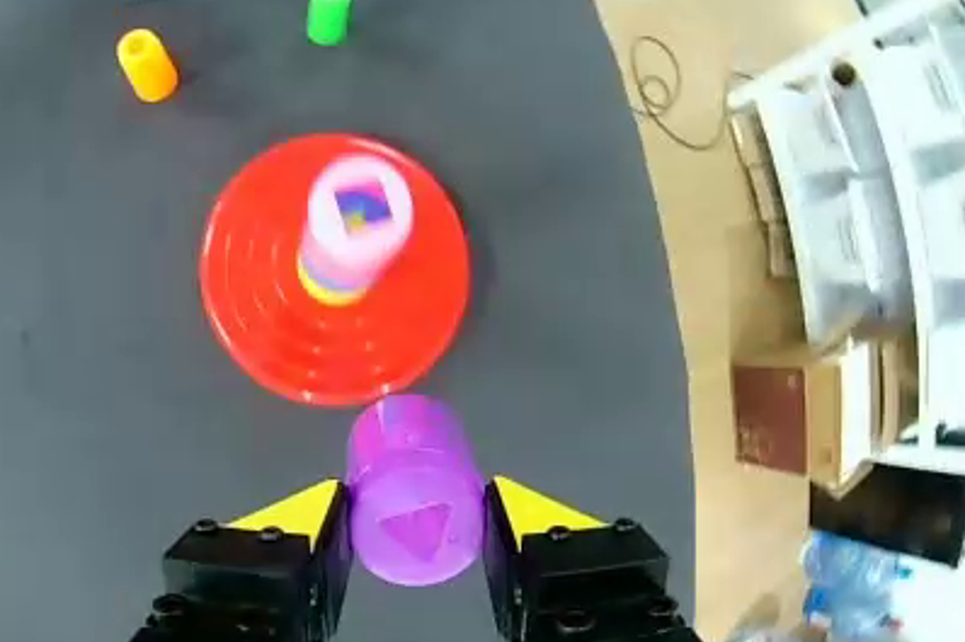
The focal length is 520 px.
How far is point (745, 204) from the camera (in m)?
1.39
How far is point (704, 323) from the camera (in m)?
1.32
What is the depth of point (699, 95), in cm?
137.8
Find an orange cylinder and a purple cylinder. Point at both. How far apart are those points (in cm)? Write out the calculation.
Orange cylinder: at (141, 56), depth ≈ 25.4 cm
Purple cylinder: at (418, 488), depth ≈ 11.0 cm
Gap in the image plane ≈ 26.4 cm
Depth gap = 25.4 − 11.0 = 14.4 cm
Distance = √(gap in the image plane² + depth gap²) = √(26.4² + 14.4²) = 30.1 cm
